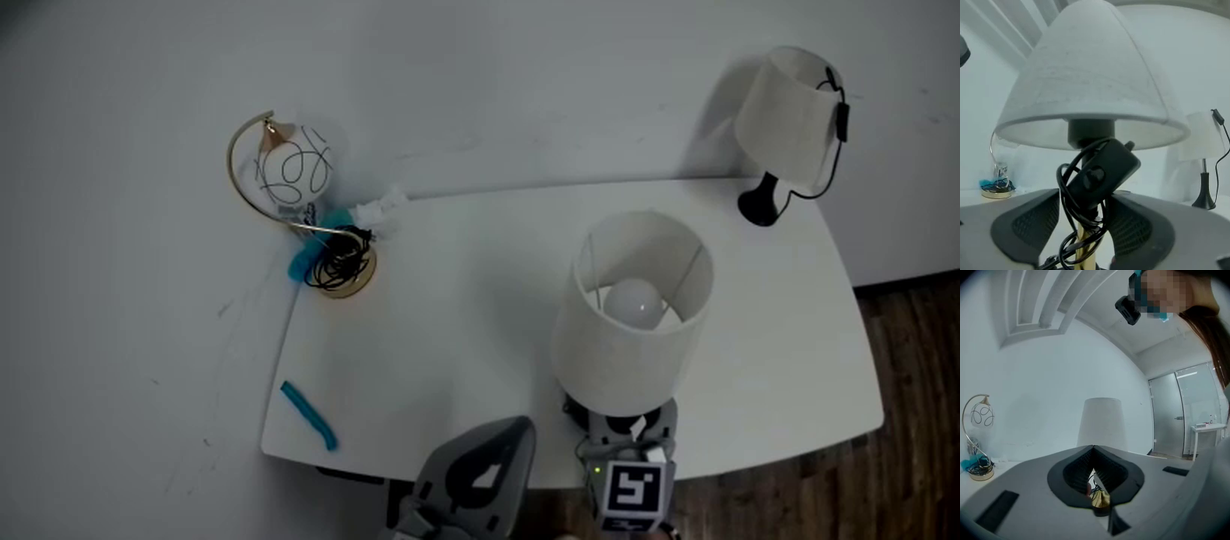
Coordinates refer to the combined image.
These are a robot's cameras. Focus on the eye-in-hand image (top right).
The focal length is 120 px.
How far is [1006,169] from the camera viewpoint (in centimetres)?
56.5

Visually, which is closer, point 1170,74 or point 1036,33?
point 1170,74

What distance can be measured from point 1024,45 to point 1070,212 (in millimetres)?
1263

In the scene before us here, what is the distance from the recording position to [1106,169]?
9.5cm

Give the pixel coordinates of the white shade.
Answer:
(1084, 67)

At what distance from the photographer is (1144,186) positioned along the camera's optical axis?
1.620ft

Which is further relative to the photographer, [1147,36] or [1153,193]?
[1147,36]

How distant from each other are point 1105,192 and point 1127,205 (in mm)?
21

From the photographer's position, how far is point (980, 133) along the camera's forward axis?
46.5 centimetres

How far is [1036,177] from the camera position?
619mm

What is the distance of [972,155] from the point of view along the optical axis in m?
0.41

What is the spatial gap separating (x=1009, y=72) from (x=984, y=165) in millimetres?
653

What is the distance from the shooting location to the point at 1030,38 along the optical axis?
2.683ft

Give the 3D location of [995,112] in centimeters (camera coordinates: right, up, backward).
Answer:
(-60.2, 13.8, -56.2)

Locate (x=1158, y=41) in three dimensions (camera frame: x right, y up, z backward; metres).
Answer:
(0.478, 0.671, -0.681)

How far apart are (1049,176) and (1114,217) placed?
601mm

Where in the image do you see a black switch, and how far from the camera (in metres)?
(1103, 168), 0.096 metres

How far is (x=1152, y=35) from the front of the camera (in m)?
0.70

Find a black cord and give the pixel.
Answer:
(1067, 203)

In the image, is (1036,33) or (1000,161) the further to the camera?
(1036,33)
